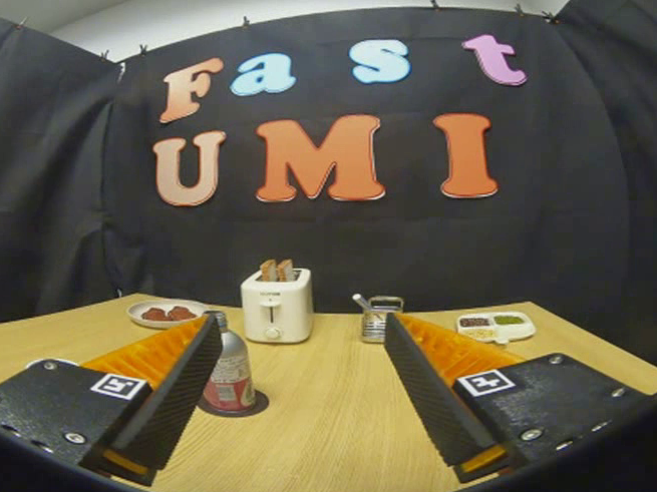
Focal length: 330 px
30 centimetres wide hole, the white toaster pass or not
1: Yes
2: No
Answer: 1: Yes
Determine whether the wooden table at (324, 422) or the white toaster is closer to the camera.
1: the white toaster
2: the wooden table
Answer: 2: the wooden table
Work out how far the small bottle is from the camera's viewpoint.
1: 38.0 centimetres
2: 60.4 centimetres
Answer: 1: 38.0 centimetres
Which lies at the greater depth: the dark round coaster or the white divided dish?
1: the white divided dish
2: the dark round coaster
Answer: 1: the white divided dish
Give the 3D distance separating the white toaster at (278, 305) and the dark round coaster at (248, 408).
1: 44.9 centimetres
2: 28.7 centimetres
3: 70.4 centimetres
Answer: 2: 28.7 centimetres
